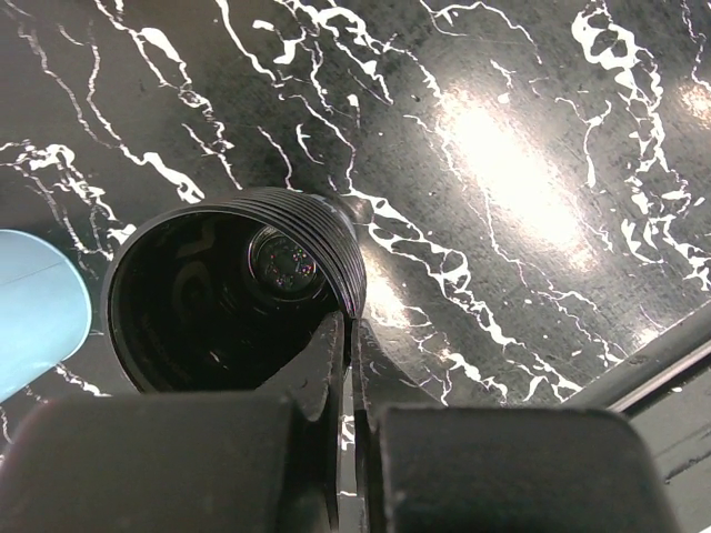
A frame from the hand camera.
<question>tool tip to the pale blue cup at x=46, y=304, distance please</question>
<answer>23.7 cm</answer>
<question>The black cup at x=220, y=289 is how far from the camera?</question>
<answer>20.9 cm</answer>
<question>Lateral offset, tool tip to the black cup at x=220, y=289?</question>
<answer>6.4 cm to the left</answer>
